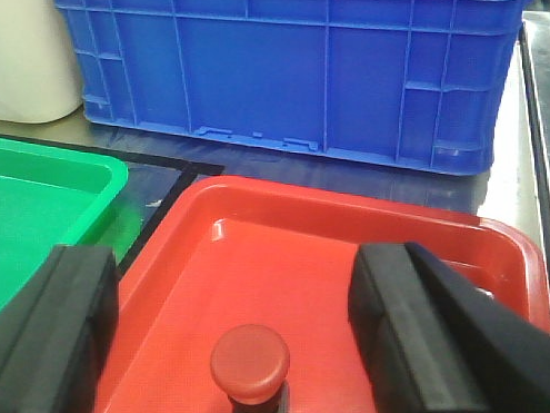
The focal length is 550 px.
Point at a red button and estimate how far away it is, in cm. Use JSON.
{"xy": [250, 355], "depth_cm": 26.4}
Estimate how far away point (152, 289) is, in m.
0.38
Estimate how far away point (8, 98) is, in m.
0.60
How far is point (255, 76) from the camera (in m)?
0.50
